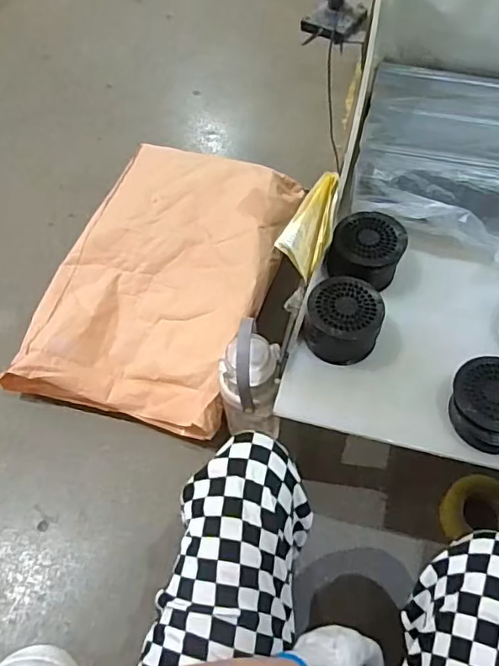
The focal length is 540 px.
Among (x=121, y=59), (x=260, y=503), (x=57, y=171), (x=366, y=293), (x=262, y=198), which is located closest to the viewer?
(x=260, y=503)

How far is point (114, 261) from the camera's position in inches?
47.64

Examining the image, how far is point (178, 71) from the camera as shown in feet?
5.599

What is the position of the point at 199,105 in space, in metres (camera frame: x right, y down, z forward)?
(-0.154, -0.700, 1.647)

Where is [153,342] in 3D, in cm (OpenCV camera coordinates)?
(-19.5, 1.8, 112.7)

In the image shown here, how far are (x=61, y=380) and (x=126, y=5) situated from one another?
5.062ft

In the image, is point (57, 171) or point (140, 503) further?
point (57, 171)

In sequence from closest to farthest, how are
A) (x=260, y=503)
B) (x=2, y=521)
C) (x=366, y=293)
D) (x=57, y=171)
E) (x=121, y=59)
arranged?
(x=260, y=503) < (x=366, y=293) < (x=2, y=521) < (x=57, y=171) < (x=121, y=59)

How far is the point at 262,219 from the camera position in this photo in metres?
1.186

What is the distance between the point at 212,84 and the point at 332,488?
128.8cm

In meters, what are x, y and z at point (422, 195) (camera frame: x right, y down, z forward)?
(0.250, -0.199, 0.758)

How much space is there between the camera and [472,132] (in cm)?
79.0

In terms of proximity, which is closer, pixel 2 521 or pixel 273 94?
pixel 2 521

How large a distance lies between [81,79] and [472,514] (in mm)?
1634

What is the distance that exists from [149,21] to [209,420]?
154.0 cm

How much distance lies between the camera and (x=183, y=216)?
125.5 cm

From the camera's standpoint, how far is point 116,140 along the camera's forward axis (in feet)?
5.190

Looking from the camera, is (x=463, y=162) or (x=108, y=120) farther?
(x=108, y=120)

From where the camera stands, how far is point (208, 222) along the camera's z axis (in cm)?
122.8

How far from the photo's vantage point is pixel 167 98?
167.1 centimetres

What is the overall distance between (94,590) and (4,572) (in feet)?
0.520

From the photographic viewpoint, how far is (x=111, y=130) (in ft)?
5.242

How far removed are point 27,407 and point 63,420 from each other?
8.2 centimetres
